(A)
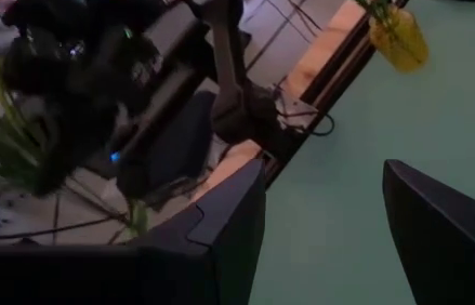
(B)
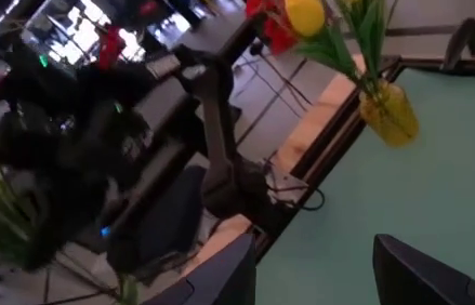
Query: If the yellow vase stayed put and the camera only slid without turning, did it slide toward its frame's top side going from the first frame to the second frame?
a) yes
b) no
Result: a
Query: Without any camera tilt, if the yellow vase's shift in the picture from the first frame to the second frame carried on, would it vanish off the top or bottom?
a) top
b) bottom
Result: b
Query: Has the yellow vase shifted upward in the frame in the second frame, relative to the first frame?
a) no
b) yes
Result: a
